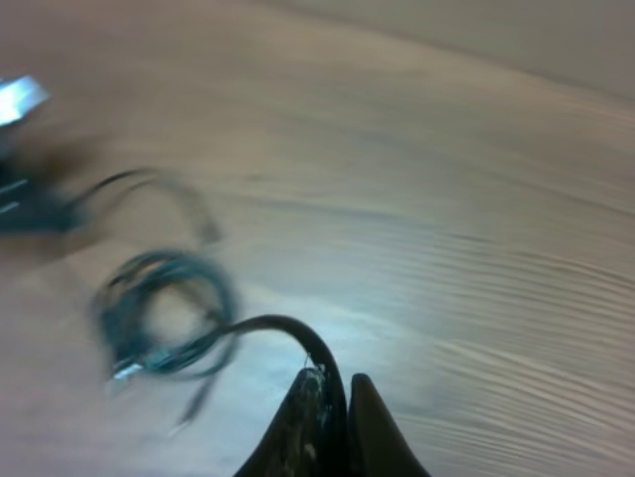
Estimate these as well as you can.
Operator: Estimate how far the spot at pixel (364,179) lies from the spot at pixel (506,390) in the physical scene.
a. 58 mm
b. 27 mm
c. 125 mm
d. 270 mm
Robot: d
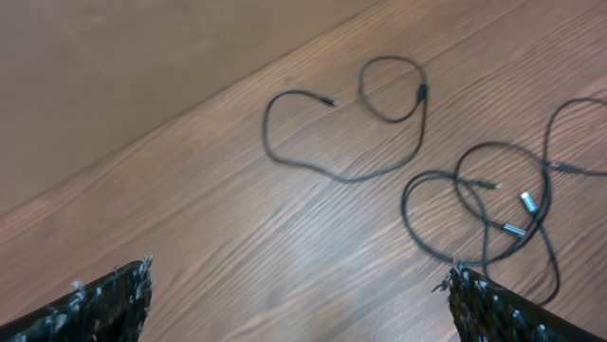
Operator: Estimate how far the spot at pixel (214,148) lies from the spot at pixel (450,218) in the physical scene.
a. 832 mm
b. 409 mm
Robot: b
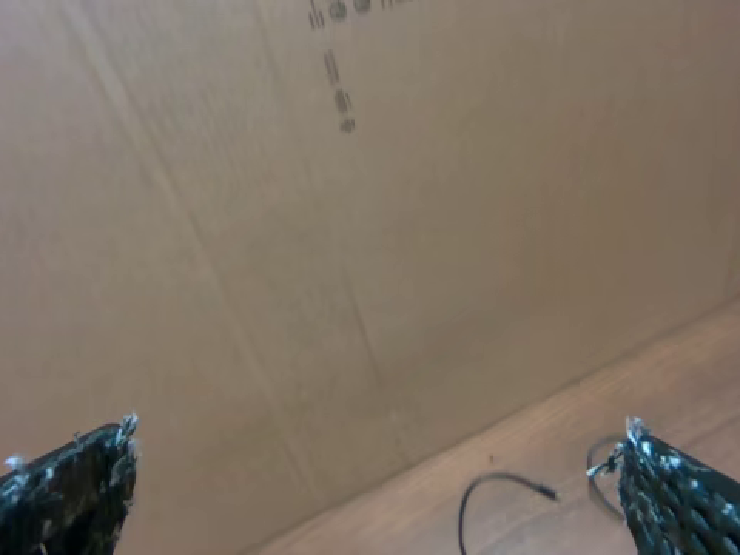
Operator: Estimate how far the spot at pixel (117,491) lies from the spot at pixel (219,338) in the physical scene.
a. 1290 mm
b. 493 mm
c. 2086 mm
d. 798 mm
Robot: b
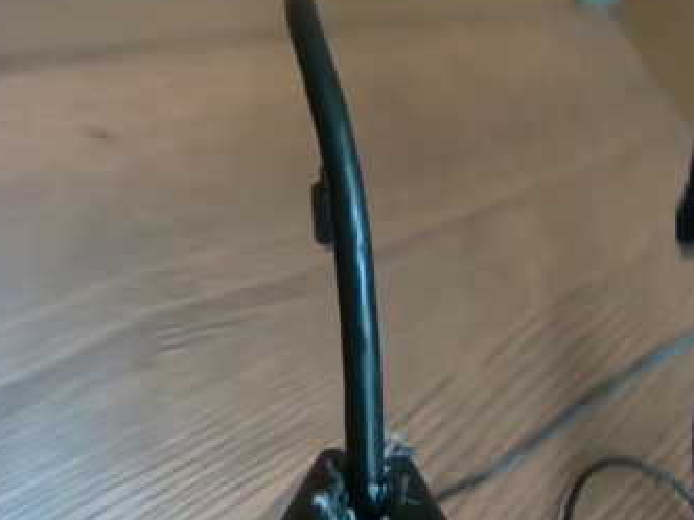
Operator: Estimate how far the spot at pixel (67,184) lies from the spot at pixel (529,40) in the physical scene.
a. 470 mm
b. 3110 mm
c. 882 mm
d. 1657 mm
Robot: a
